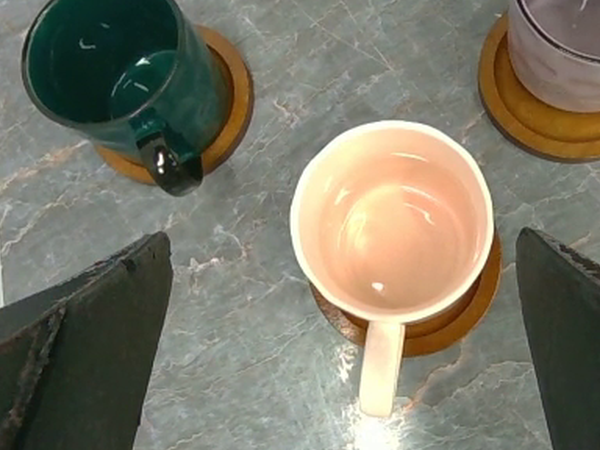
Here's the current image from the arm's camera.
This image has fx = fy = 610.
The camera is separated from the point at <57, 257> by 16 in.
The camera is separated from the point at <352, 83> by 15 in.
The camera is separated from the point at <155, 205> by 16 in.
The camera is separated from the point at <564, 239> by 13 in.
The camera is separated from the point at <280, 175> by 15 in.
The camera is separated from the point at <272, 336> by 14 in.
